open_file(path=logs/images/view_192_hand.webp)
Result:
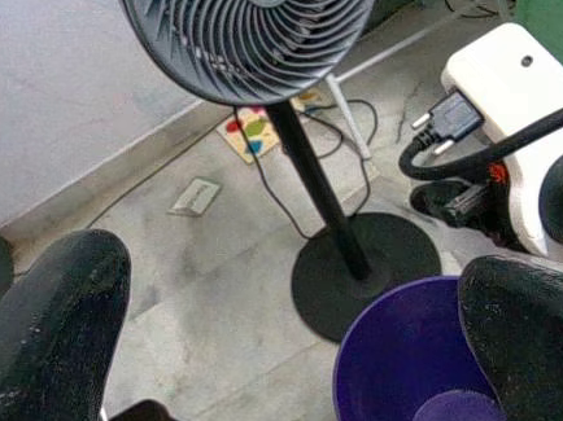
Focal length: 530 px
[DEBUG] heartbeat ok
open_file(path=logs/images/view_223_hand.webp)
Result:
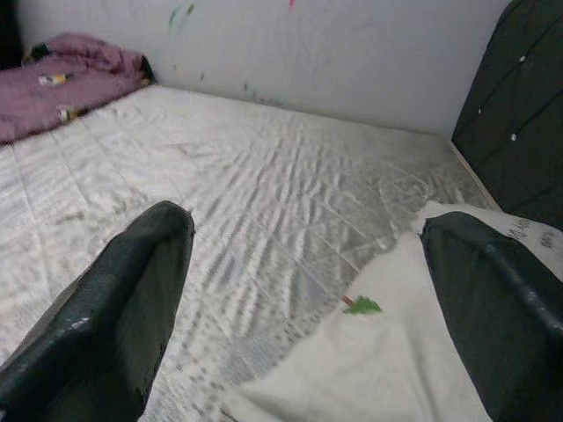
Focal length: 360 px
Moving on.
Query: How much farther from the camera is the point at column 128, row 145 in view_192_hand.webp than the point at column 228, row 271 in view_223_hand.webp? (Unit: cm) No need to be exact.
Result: 77
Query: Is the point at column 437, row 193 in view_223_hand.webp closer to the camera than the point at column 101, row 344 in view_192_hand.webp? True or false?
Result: False
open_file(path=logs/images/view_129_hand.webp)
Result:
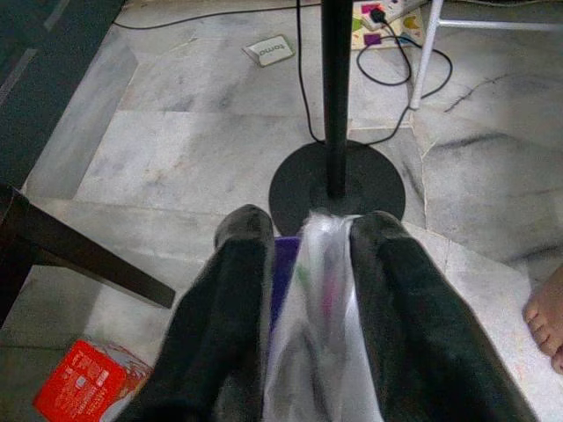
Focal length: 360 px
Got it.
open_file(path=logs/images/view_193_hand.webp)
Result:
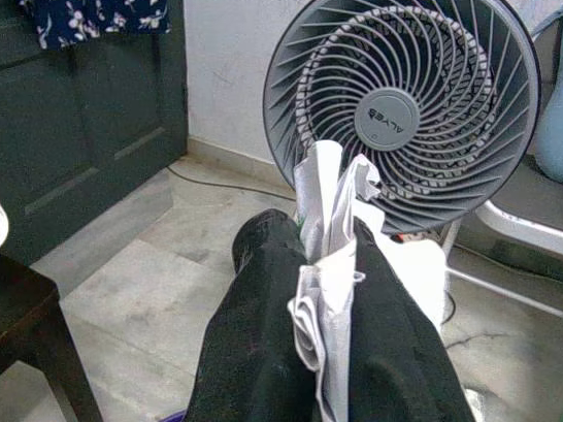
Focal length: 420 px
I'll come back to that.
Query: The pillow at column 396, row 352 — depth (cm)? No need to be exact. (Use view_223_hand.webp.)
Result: 37
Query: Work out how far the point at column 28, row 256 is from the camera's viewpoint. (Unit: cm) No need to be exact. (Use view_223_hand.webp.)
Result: 59
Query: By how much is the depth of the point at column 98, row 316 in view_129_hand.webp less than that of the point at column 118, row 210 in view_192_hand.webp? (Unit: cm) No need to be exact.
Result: 64
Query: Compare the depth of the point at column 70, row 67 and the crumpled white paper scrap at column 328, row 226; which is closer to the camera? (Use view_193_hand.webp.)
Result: crumpled white paper scrap at column 328, row 226
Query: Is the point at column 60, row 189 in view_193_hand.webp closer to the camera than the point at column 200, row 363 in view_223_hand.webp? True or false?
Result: False
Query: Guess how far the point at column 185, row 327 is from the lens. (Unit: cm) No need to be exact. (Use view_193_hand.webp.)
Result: 96
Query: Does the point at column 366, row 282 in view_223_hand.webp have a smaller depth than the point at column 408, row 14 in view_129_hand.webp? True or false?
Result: True
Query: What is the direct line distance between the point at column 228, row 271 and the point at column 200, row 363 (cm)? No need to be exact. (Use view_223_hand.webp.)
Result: 18
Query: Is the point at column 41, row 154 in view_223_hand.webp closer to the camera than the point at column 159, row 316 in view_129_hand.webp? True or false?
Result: False
